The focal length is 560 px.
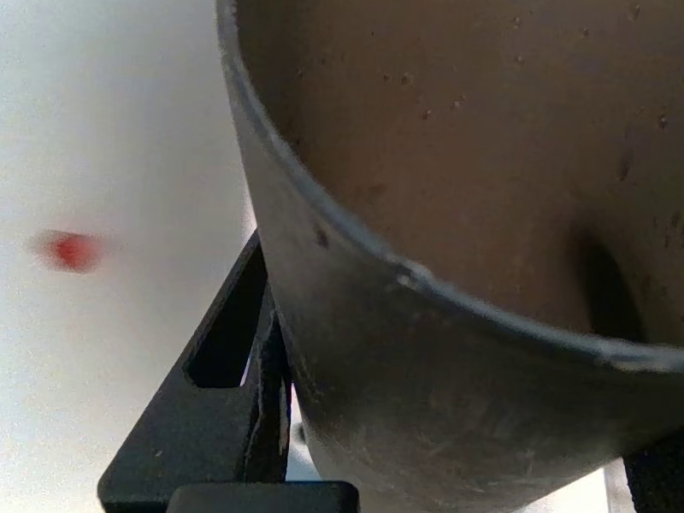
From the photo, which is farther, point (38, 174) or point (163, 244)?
point (163, 244)

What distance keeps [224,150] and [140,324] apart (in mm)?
46

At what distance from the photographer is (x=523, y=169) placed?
151 mm

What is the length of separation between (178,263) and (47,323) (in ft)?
0.092

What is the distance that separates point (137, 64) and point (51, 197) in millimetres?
27

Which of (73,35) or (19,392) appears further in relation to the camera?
(19,392)

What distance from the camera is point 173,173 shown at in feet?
0.374

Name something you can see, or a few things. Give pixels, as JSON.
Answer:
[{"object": "cup", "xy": [527, 355]}]

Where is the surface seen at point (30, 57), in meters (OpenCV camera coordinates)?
(-0.046, -0.029, 0.086)

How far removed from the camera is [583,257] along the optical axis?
0.147 m

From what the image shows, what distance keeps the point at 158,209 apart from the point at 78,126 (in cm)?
2.4

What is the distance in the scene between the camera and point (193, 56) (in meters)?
0.107

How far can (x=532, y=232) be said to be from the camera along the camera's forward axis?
0.159 meters

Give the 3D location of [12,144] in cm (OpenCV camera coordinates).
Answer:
(-5.2, -1.8, 9.3)

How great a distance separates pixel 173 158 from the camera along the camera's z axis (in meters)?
0.113

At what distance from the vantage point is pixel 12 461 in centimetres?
14.4

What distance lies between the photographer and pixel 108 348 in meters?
0.132

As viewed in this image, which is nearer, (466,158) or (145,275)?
(145,275)
